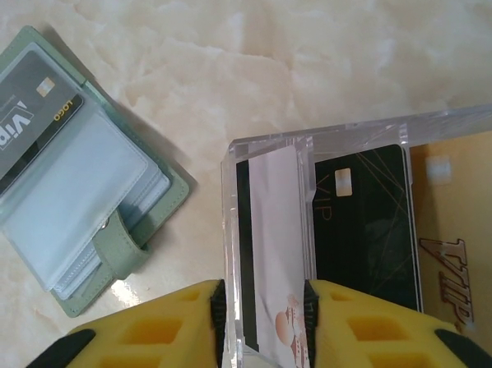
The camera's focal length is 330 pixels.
<question>Which is horizontally closer to the left edge of the image, the white striped card at column 271, row 220 or the black card at column 361, row 220?</question>
<answer>The white striped card.</answer>
<question>Would the gold card at column 469, row 220 be cut away before the middle if you cropped the photo bit by bit from its left side?</question>
<answer>No.</answer>
<question>From the viewpoint of someone looking out from the camera, is the gold card at column 469, row 220 on their left or right?</question>
<answer>Right.</answer>
<question>Which way, left or right, would the white striped card at column 271, row 220 travel in the picture if someone kicked it straight at the black card at column 361, row 220?</question>
<answer>Right.</answer>
